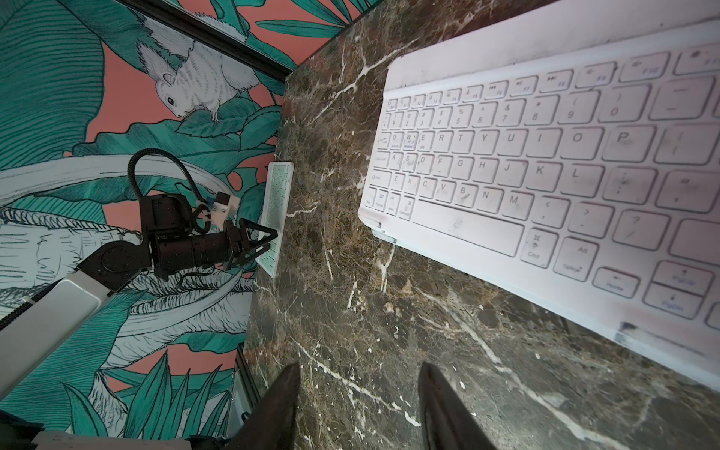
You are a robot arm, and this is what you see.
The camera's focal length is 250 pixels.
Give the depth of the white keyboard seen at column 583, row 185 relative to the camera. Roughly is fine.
approx. 13cm
